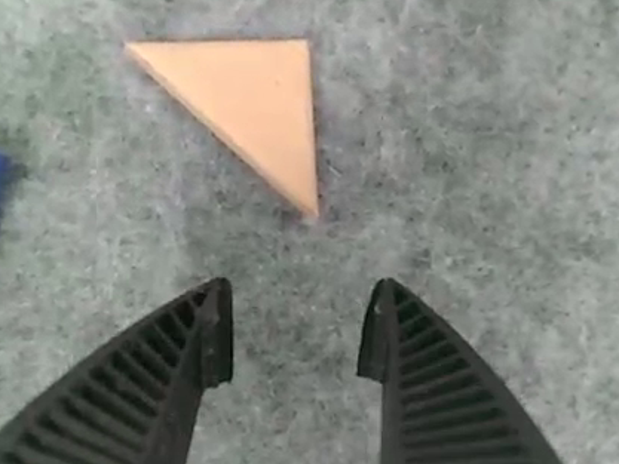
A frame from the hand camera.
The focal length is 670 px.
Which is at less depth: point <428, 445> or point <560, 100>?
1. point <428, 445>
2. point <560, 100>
1
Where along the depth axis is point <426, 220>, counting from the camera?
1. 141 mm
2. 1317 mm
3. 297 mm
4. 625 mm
1
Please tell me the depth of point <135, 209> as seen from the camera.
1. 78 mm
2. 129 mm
2
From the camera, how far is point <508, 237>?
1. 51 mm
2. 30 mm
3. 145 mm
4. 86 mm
3
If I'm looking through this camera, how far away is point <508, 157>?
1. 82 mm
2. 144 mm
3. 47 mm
2
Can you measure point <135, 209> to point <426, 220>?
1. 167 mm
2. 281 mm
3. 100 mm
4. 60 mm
4
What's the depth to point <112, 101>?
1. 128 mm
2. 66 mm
1
